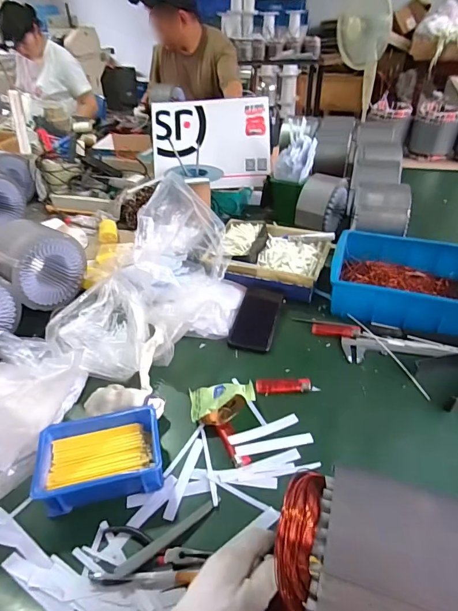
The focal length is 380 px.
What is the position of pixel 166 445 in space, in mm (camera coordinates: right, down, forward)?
(-88, 196, 535)

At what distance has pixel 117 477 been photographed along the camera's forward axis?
0.46 meters

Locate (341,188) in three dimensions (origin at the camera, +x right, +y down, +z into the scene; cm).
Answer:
(27.5, -28.6, 93.5)

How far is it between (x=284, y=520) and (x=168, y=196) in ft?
1.79

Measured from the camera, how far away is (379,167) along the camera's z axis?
1.02m

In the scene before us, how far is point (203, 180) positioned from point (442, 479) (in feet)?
2.71

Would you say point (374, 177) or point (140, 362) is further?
point (374, 177)

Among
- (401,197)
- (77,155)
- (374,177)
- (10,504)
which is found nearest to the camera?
(10,504)

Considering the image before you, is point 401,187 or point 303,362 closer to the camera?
point 303,362

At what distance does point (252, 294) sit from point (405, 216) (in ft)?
1.22

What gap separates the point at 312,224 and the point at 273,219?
0.718 ft

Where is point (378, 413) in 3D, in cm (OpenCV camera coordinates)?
(22.3, 16.0, 56.8)

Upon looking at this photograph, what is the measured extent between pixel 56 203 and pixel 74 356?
87.2cm

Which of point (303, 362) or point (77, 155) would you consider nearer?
point (303, 362)

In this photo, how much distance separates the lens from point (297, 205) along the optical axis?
0.94m

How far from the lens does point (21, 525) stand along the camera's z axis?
453 millimetres

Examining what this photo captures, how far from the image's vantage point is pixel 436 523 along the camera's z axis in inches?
9.97

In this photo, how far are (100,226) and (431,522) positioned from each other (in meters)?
0.99

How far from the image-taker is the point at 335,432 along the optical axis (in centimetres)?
53.7

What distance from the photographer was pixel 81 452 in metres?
0.49

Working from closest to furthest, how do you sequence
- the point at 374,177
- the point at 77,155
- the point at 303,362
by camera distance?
the point at 303,362 → the point at 374,177 → the point at 77,155

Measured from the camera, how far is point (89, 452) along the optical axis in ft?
1.61

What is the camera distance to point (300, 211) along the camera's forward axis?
939 mm
